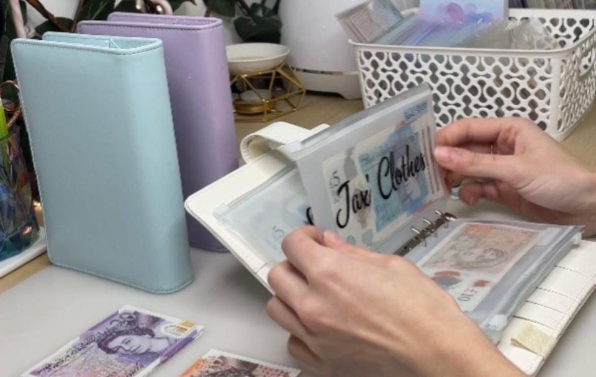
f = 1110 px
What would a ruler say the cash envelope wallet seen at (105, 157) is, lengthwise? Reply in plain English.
Maybe 0.194 metres.
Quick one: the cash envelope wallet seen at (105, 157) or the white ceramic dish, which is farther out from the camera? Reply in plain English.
It would be the white ceramic dish.
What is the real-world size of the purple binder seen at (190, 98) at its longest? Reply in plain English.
0.185 metres.
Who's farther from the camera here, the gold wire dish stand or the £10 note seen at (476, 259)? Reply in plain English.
The gold wire dish stand, I'd say.
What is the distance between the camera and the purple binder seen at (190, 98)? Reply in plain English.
I'd estimate 0.854 metres.
